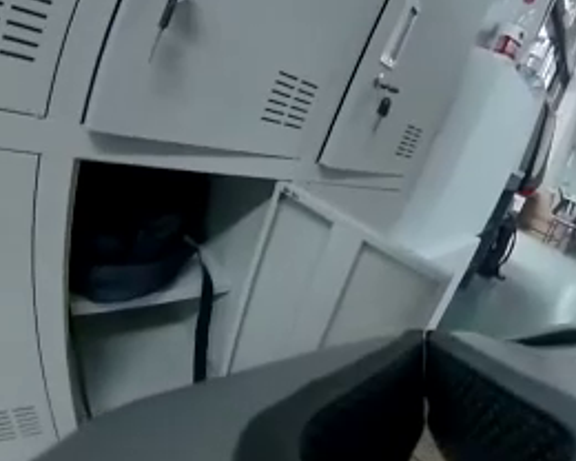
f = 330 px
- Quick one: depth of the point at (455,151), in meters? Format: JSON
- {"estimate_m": 0.639}
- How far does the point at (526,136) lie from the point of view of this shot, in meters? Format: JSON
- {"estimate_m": 0.868}
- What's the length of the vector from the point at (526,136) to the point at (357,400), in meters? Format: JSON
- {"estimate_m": 1.136}
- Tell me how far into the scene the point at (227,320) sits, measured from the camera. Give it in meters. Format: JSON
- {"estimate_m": 0.607}
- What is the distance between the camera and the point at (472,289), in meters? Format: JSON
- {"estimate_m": 2.022}
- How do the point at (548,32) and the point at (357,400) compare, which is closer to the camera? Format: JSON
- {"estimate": "point at (357,400)"}
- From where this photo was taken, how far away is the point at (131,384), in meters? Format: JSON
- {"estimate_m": 0.589}
